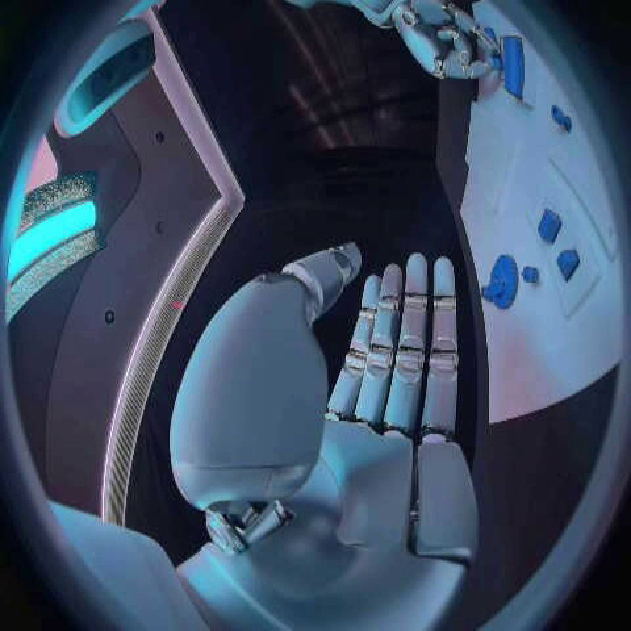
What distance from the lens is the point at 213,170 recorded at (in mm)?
1388

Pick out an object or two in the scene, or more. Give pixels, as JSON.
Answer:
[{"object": "board", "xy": [526, 330]}]

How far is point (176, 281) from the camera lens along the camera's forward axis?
4.118 ft
